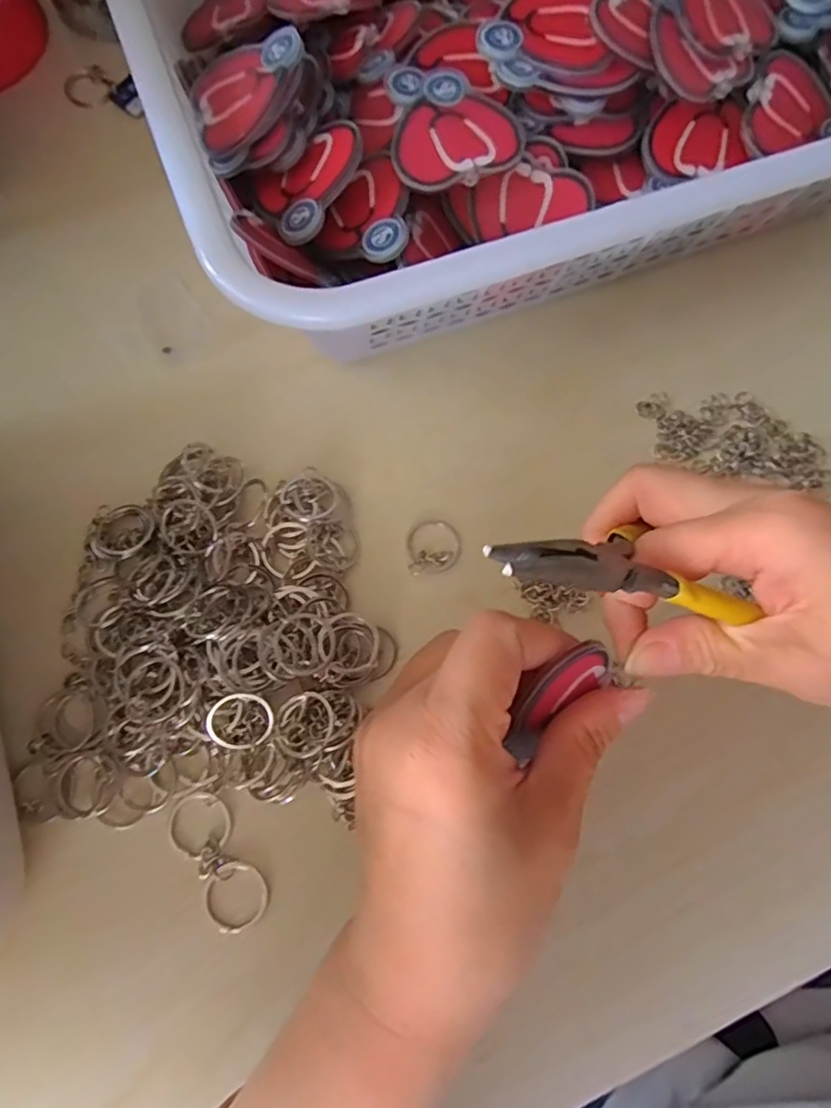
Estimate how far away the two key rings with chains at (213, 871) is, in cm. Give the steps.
Edges: (186, 794), (251, 927)
True size ≈ 5.7 cm
Size in pixels = √((251 - 186)² + (927 - 794)²) = 148 px
Focal length ≈ 610 px
Depth = focal length · true size / size in pixels = 610 · 5.7 / 148 = 23.5 cm
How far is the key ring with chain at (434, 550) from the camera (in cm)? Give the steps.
Edges: (406, 546), (462, 546)
True size ≈ 2.5 cm
Size in pixels = 462 - 406 = 56 px
Depth = focal length · true size / size in pixels = 610 · 2.5 / 56 = 27.2 cm
